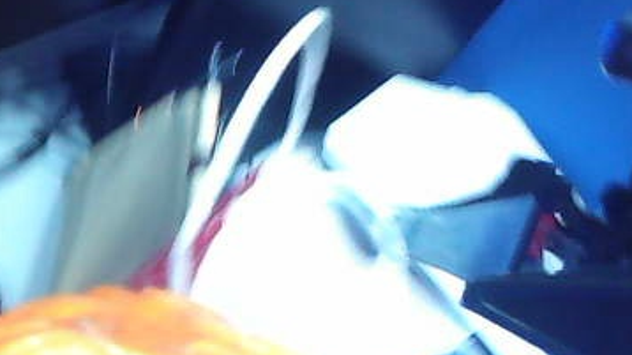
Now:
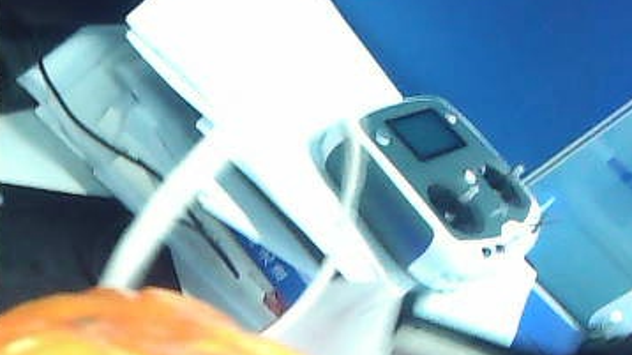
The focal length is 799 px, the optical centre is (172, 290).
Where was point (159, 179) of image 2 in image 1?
hidden
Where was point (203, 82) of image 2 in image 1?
[392, 188]
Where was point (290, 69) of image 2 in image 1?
[476, 181]
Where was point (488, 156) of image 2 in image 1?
out of view
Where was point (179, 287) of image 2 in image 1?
out of view
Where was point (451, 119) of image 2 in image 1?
out of view
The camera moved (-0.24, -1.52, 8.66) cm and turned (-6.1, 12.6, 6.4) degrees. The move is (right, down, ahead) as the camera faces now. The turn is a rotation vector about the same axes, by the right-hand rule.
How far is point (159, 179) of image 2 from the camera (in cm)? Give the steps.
In image 1: hidden, so can't triangulate
Estimated depth ≈ 62.9 cm
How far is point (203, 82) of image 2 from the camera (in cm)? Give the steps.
In image 1: (392, 188)
Lens distortion: small
Without the rotation = (392, 188) rotated by (6.1, -12.6, -6.4) degrees = (197, 91)
Disparity in y = 91 − 82 = 9 px, too small to triangulate
Estimated depth ≈ 57.4 cm
